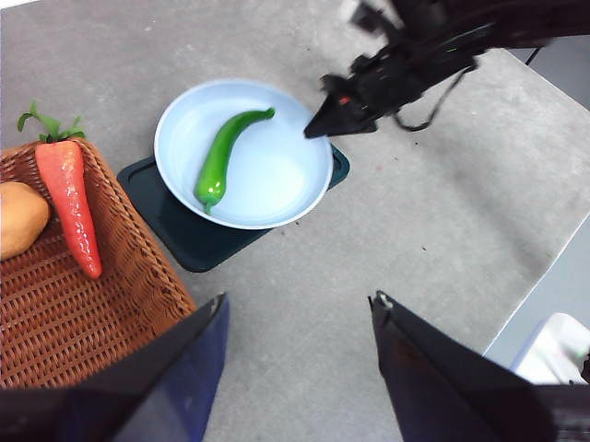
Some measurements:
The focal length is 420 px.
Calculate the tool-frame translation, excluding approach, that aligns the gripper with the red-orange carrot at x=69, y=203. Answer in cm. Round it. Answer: left 22 cm / down 5 cm
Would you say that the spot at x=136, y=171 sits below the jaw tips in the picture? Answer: no
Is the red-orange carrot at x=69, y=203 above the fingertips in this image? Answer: yes
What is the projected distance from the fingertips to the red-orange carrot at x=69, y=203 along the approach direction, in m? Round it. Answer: 0.27 m
